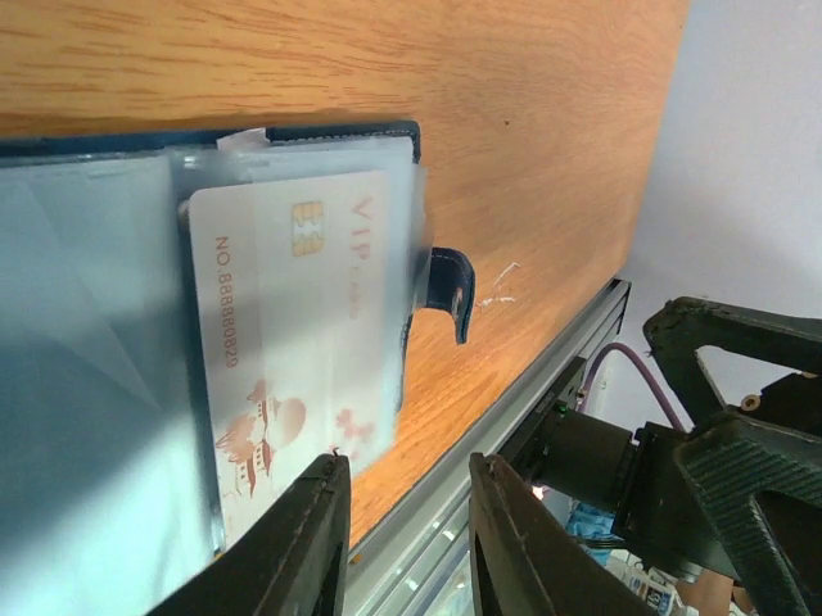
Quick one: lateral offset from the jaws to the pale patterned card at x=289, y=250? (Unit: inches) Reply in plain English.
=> The horizontal offset in the image from the tool tip to the pale patterned card at x=289, y=250 is 1.0in left.
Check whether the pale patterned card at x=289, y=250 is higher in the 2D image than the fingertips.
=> Yes.
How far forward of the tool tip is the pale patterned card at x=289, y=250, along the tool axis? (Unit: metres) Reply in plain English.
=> The approach-axis offset between the TCP and the pale patterned card at x=289, y=250 is 0.029m.
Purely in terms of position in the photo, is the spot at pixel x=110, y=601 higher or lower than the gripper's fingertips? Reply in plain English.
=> In the photo, the spot at pixel x=110, y=601 appears lower than the gripper's fingertips.
